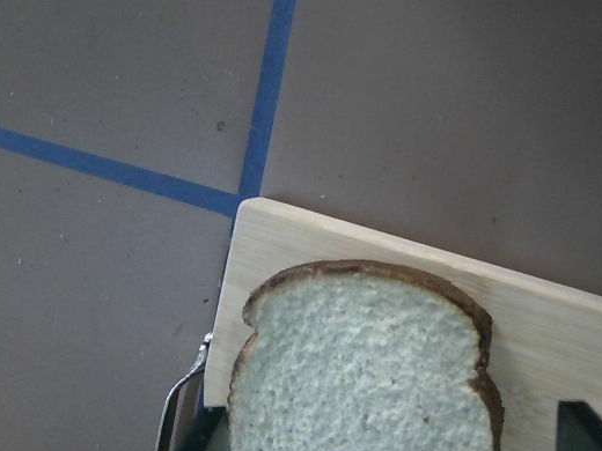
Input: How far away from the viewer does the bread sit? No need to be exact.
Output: roughly 19 centimetres
